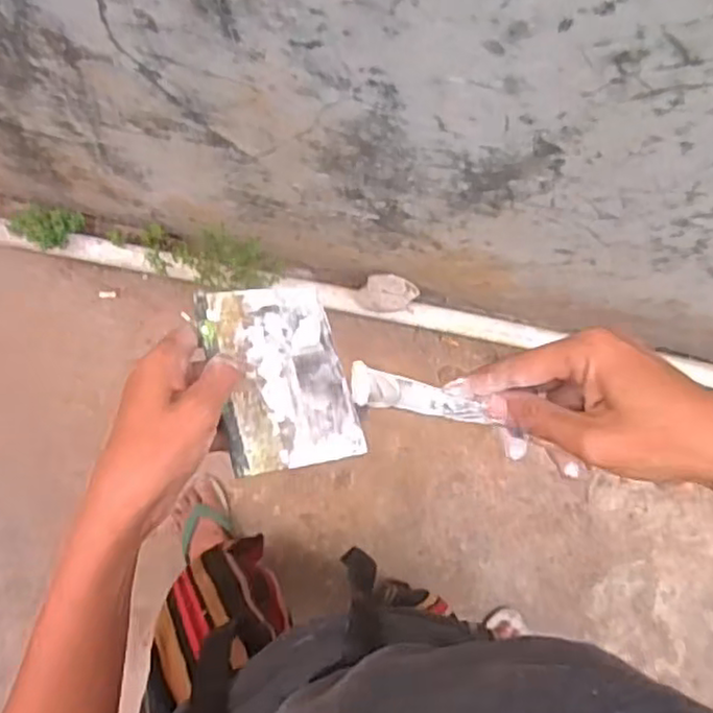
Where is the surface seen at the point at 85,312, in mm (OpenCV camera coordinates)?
(-484, -82, 1283)

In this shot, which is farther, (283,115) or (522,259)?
(522,259)

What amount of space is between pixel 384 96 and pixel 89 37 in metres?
0.30

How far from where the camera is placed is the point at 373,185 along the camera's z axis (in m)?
0.90

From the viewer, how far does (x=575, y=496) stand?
1.31 meters

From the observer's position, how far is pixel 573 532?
130.3 cm

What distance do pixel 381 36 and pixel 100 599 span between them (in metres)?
0.49

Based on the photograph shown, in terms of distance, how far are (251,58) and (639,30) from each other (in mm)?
352

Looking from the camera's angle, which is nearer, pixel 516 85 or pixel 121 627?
pixel 121 627

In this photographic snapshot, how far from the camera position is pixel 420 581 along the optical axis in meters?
1.27

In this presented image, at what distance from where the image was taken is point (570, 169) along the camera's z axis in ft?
2.46

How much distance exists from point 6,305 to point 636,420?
1211 millimetres

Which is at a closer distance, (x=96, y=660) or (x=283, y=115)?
(x=96, y=660)

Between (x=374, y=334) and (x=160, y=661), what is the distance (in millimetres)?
787

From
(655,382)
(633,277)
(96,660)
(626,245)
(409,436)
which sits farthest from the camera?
(409,436)

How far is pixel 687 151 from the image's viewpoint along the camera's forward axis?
67.4 cm

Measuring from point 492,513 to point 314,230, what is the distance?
60.7 centimetres

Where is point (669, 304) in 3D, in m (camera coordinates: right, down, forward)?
(0.485, -0.083, 1.077)

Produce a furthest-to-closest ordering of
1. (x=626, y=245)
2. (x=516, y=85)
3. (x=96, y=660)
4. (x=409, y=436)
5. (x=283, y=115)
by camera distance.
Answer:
(x=409, y=436)
(x=626, y=245)
(x=283, y=115)
(x=516, y=85)
(x=96, y=660)

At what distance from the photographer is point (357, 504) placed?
127.4 centimetres

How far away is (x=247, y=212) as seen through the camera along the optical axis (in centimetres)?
112.6

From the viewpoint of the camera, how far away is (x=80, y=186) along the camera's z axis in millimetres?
1098

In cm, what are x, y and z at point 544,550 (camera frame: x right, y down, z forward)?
(34.2, 34.9, 129.7)
